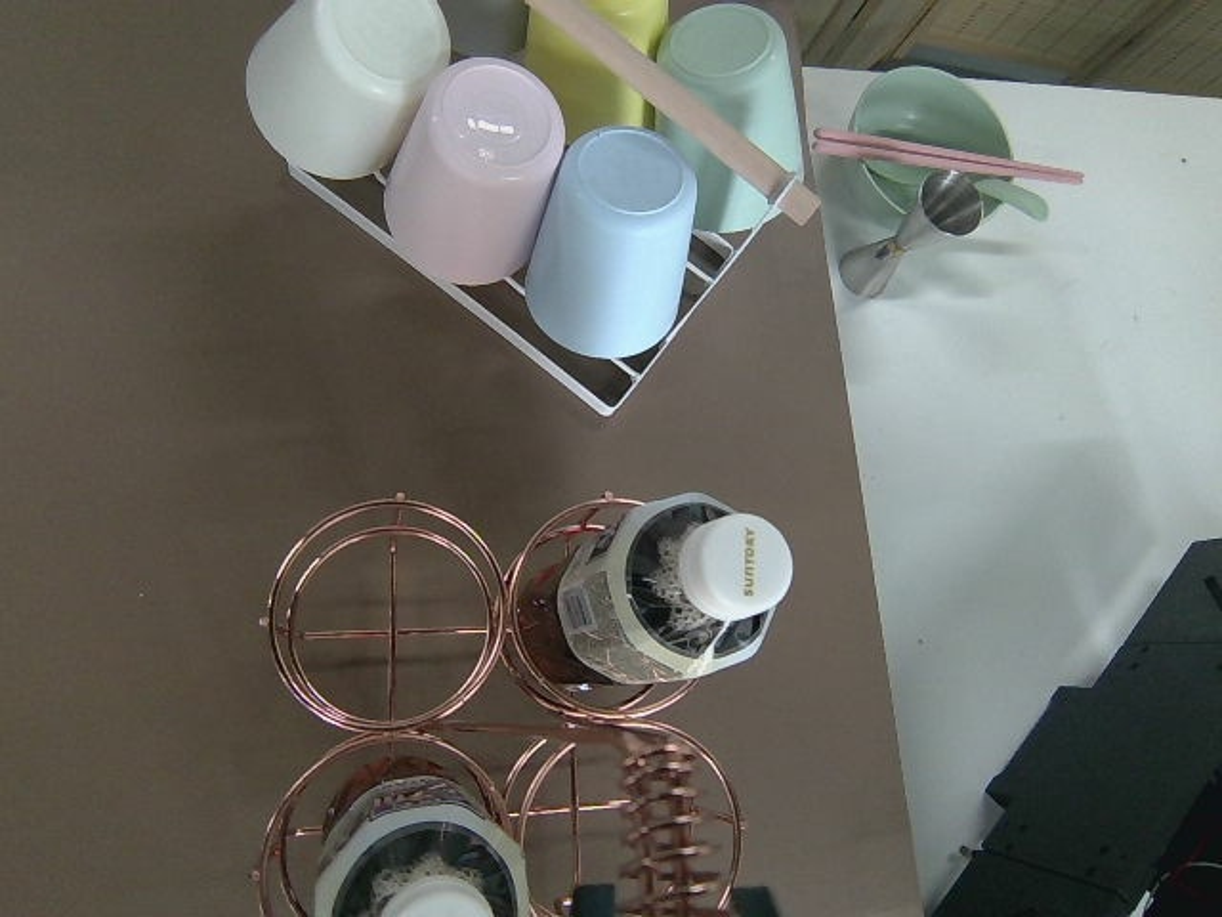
breadth of the bottle cap at pixel 736,562 ... 4 cm.
the bottle cap at pixel 736,562 z-depth ... 29 cm.
